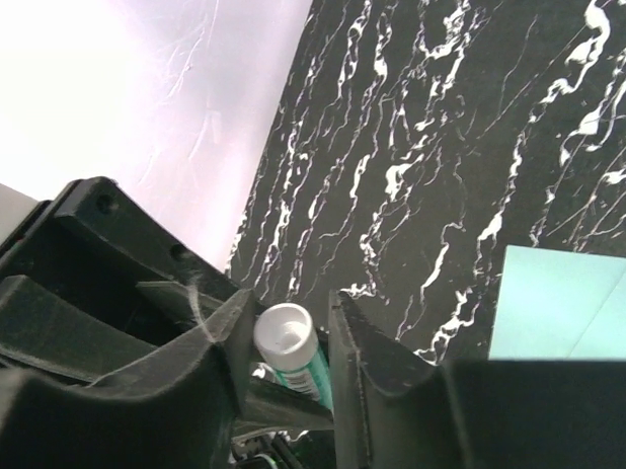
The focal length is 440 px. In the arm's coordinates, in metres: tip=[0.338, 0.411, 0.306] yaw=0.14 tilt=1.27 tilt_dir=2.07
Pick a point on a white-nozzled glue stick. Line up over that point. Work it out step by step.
White-nozzled glue stick: pixel (284, 334)
Where the gripper would land: (574, 326)
Gap right in the image ≈ -0.001 m
Gap up in the image ≈ -0.011 m
Image right, in the arm's axes = (cos(yaw), sin(yaw)) = (cos(0.14), sin(0.14)) = (0.990, 0.140)
Image up, in the arm's axes = (-sin(yaw), cos(yaw)) = (-0.140, 0.990)
Move = gap right × image right + gap up × image up = -0.001 × (0.990, 0.140) + (-0.011) × (-0.140, 0.990) = (0.001, -0.011) m
Target = tip + move = (0.338, 0.411) + (0.001, -0.011) = (0.339, 0.400) m
Distance to move = √(0.001² + (-0.011)²) = 0.011 m
Already lined up (within 0.02 m)? 0.011 < 0.02, so yes
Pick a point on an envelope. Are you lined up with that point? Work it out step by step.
Envelope: pixel (578, 298)
Where the gripper would land: (574, 326)
Gap right in the image ≈ 0.006 m
Gap up in the image ≈ 0.021 m
Image right, in the arm's axes = (cos(yaw), sin(yaw)) = (cos(0.14), sin(0.14)) = (0.990, 0.140)
Image up, in the arm's axes = (-sin(yaw), cos(yaw)) = (-0.140, 0.990)
Move = gap right × image right + gap up × image up = 0.006 × (0.990, 0.140) + 0.021 × (-0.140, 0.990) = (0.003, 0.022) m
Target = tip + move = (0.338, 0.411) + (0.003, 0.022) = (0.341, 0.433) m
Distance to move = √(0.003² + 0.022²) = 0.022 m
Lined up (within 0.02 m)? 0.022 ≥ 0.02, so no
